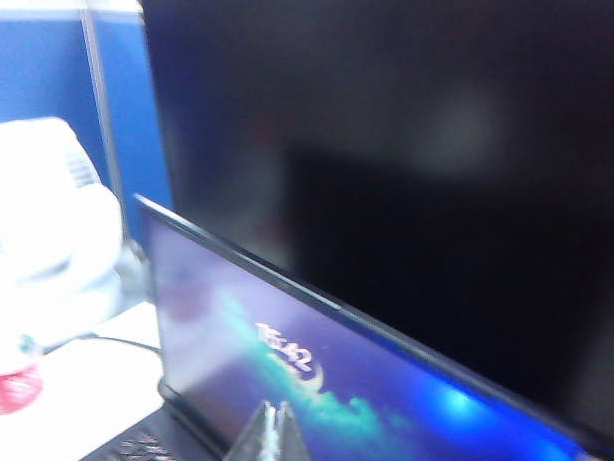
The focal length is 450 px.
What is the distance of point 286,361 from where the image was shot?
316 mm

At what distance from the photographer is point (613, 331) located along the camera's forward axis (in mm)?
287

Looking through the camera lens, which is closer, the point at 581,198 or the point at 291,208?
the point at 581,198

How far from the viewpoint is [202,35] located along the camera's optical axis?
16.13 inches

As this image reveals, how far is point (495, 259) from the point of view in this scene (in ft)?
1.046

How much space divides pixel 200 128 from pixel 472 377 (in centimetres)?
36.0

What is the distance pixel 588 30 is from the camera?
0.231 metres

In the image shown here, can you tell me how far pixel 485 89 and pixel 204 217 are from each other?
0.348 m

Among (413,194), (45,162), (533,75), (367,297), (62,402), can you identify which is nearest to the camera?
(533,75)

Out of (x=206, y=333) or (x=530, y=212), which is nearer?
(x=530, y=212)

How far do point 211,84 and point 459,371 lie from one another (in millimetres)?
336

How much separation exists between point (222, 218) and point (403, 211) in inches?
9.08

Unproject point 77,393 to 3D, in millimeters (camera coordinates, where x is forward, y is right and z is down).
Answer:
(530, -263, 187)

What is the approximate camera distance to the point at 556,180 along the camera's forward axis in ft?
0.893

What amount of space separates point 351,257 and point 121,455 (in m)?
0.295

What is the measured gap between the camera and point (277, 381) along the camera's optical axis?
331mm

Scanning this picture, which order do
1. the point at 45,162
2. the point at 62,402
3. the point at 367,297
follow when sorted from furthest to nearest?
the point at 45,162 → the point at 62,402 → the point at 367,297

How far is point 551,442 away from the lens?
19.7 cm

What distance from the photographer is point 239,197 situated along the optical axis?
0.474 metres

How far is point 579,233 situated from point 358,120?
16.7 centimetres

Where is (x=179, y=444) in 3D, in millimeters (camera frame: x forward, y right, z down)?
(456, -126, 212)

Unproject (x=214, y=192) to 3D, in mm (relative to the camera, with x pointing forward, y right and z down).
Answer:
(499, -101, -42)

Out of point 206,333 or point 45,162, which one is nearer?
point 206,333
